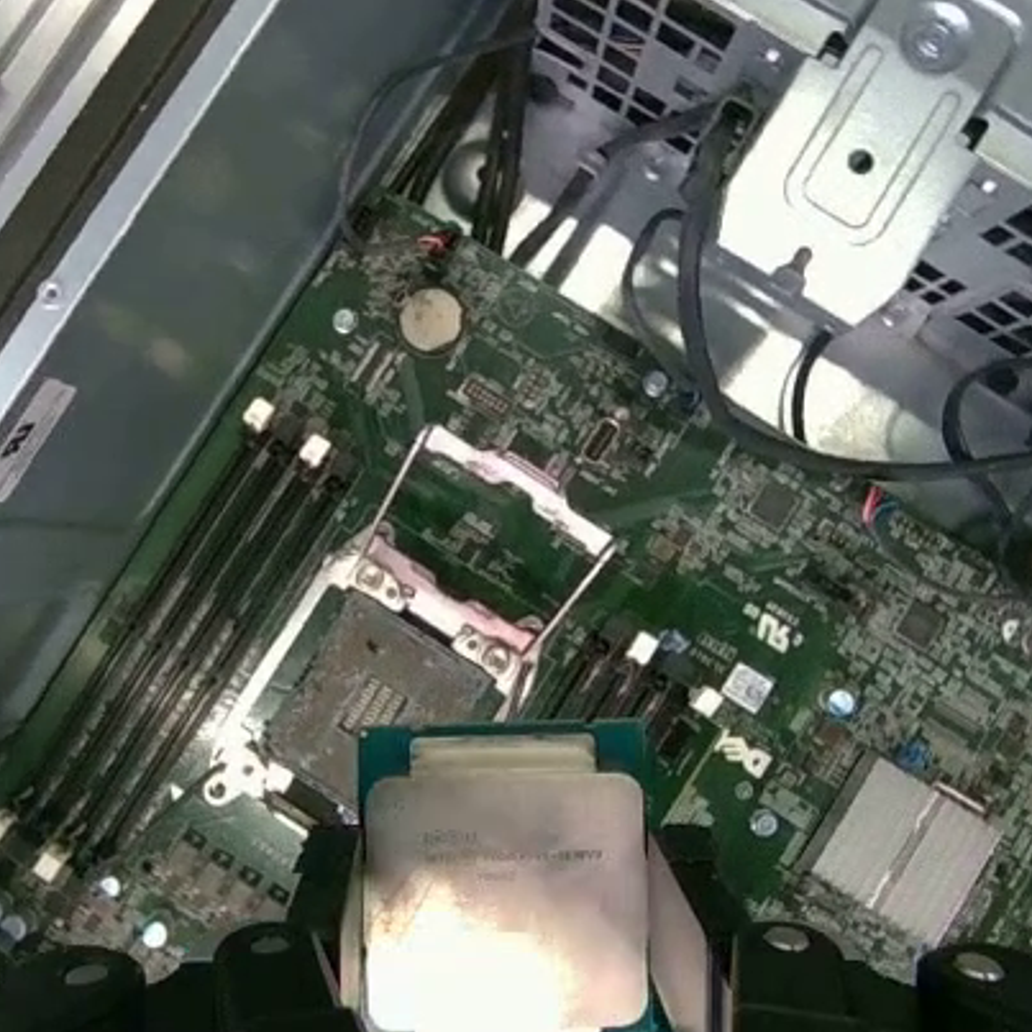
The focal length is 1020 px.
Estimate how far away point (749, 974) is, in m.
0.104
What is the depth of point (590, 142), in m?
0.346
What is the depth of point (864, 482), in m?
0.319
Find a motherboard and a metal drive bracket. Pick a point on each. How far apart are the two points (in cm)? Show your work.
Motherboard: pixel (459, 510), depth ≈ 32.2 cm
Metal drive bracket: pixel (846, 185), depth ≈ 24.4 cm
Gap in the image plane ≈ 12.3 cm
Depth gap = 32.2 - 24.4 = 7.8 cm
Distance = sqrt(gap in the image plane^2 + depth gap^2) = sqrt(12.3^2 + 7.8^2) = 14.6 cm
